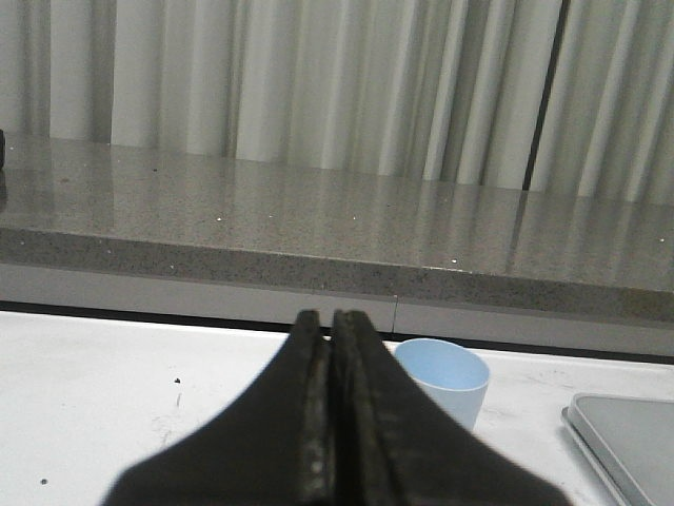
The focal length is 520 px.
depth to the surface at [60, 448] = 38.4 centimeters.
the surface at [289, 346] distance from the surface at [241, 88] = 108.5 centimeters.
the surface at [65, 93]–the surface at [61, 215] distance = 62.5 centimeters.
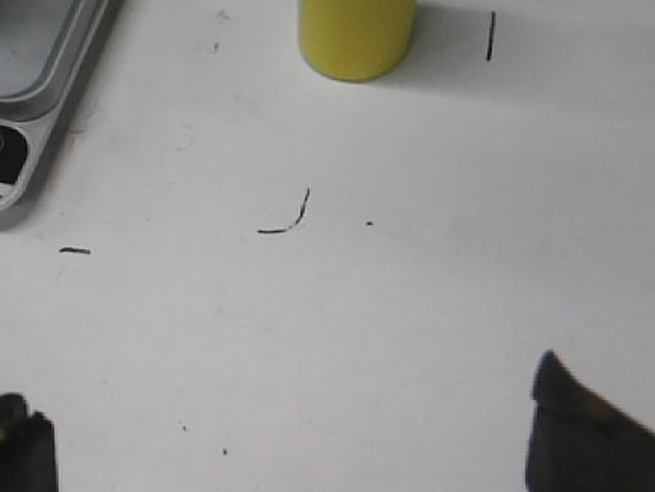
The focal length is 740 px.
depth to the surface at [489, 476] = 32.3 centimeters.
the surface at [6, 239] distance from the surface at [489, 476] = 25.4 centimeters.
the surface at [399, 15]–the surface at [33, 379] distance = 25.5 centimeters.
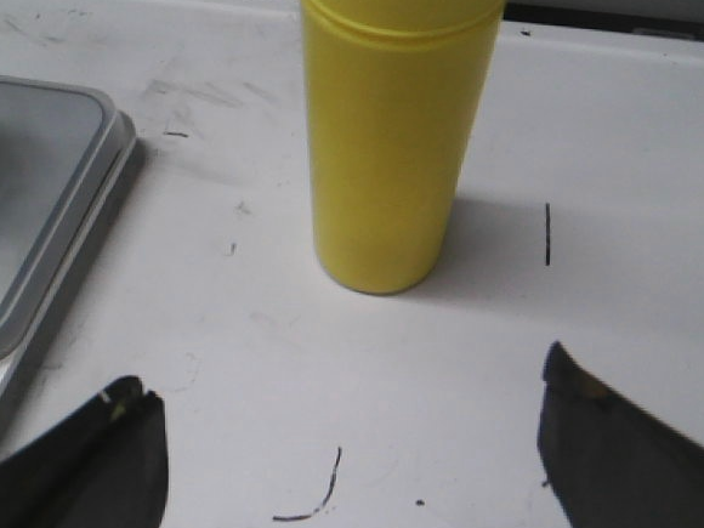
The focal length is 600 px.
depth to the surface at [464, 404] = 25.7 centimeters.
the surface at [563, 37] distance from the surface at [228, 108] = 21.8 centimeters.
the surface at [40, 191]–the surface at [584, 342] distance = 25.4 centimeters.
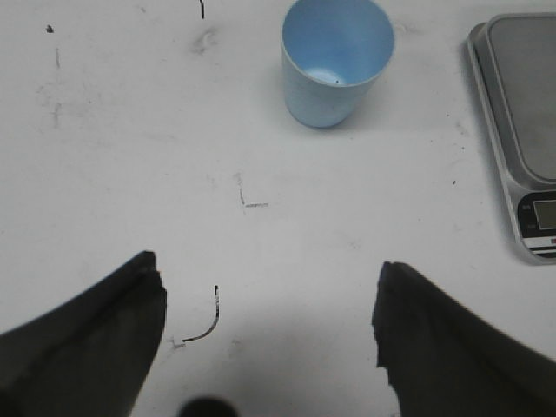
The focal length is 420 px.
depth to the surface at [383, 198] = 33.1 centimeters.
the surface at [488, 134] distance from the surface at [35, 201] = 35.7 centimeters.
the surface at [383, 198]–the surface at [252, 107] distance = 12.8 centimeters.
